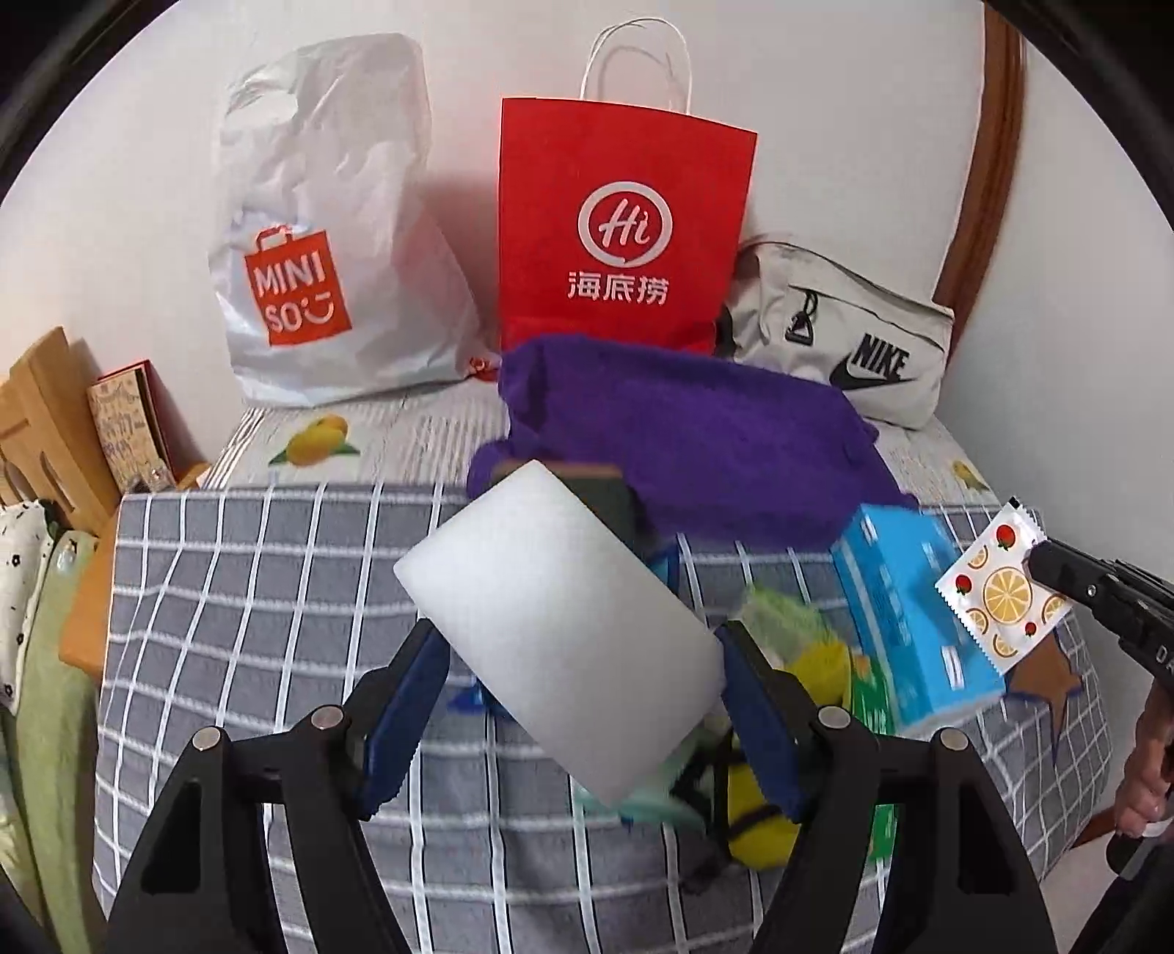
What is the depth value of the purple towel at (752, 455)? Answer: 379 millimetres.
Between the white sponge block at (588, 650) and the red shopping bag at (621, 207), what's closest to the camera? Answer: The white sponge block.
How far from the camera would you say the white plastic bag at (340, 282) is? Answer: 272 millimetres.
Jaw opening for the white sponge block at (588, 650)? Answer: 47 millimetres.
